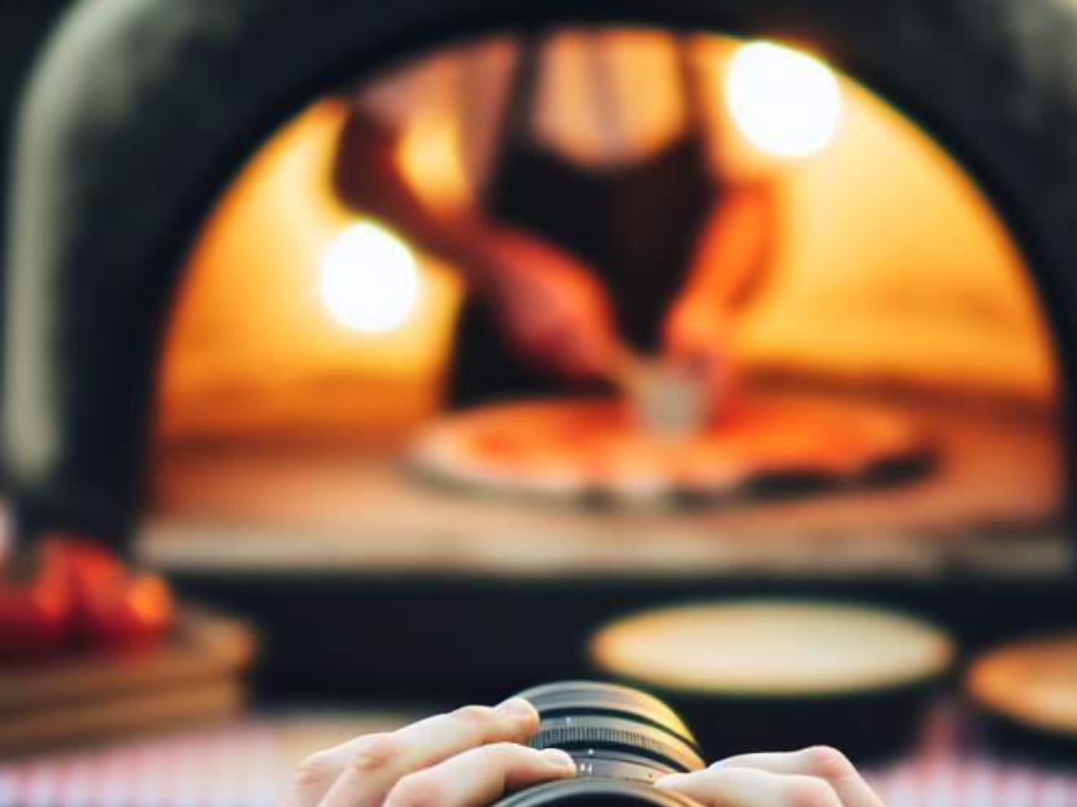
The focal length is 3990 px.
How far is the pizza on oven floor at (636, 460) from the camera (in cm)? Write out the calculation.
Opposite edges: (413, 460), (928, 444)
Real size ≈ 27.4 cm
Size in pixels = √((928 − 413)² + (460 − 444)²) = 515 px
Depth = focal length × real size ÷ size in pixels = 3990 × 27.4 ÷ 515 = 212.3 cm
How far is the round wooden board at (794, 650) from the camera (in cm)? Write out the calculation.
Opposite edges: (589, 650), (954, 650)
Real size ≈ 16.8 cm
Size in pixels = 954 − 589 = 365 px
Depth = focal length × real size ÷ size in pixels = 3990 × 16.8 ÷ 365 = 183.6 cm
